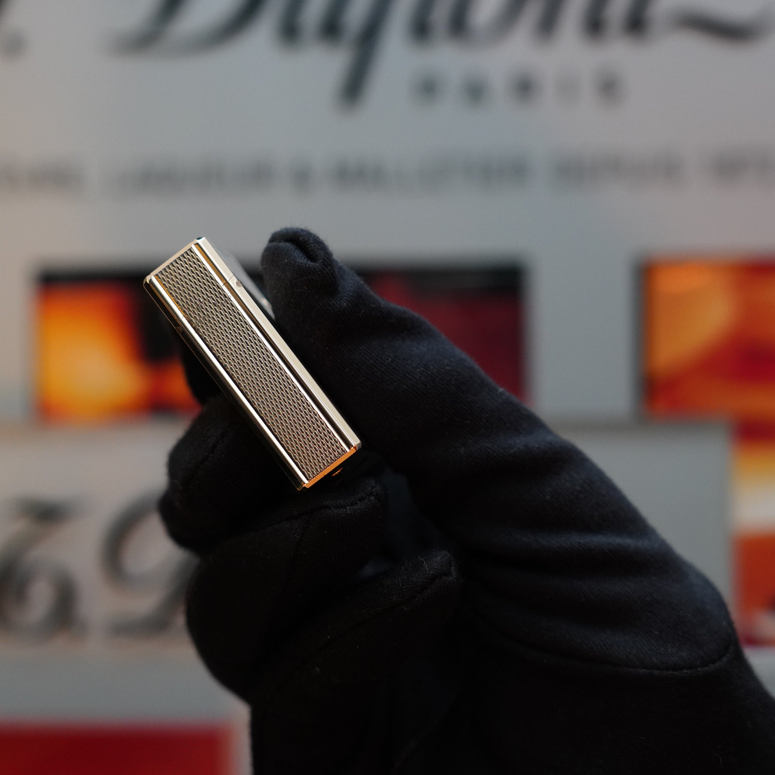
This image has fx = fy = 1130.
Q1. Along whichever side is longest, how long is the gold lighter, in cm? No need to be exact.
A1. roughly 5 cm

